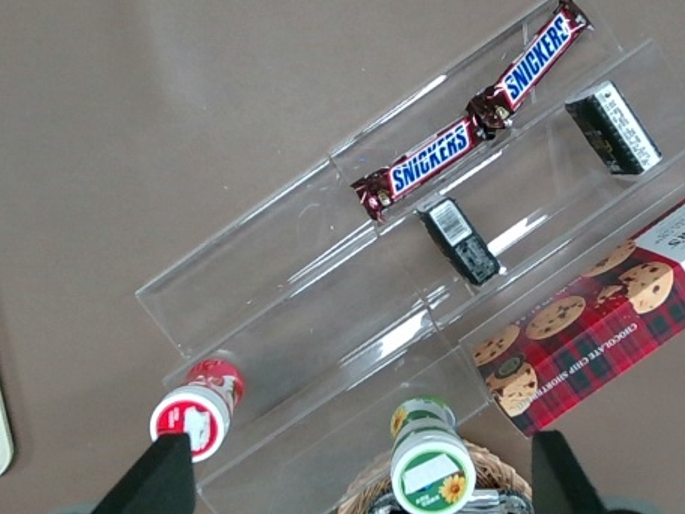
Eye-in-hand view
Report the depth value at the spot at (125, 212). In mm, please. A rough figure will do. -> 602
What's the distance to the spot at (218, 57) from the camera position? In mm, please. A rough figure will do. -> 579
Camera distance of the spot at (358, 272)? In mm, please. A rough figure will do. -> 598
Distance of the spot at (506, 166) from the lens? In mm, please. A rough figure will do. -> 574
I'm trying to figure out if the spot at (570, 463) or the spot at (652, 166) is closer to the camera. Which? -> spot at (570, 463)
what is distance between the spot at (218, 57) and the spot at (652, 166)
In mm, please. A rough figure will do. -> 402
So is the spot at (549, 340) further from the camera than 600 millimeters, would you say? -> no
